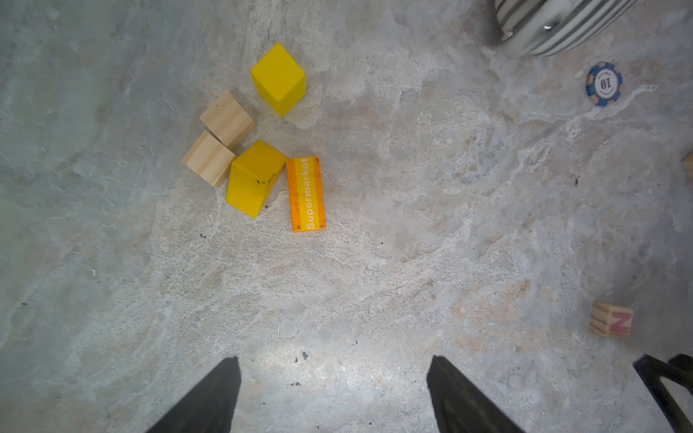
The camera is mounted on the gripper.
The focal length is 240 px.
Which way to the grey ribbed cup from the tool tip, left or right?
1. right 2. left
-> 1. right
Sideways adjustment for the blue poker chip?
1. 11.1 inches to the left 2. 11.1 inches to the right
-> 2. 11.1 inches to the right
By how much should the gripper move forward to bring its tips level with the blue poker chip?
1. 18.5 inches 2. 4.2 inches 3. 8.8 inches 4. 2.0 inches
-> 3. 8.8 inches
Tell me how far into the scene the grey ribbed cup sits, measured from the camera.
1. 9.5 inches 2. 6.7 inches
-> 2. 6.7 inches
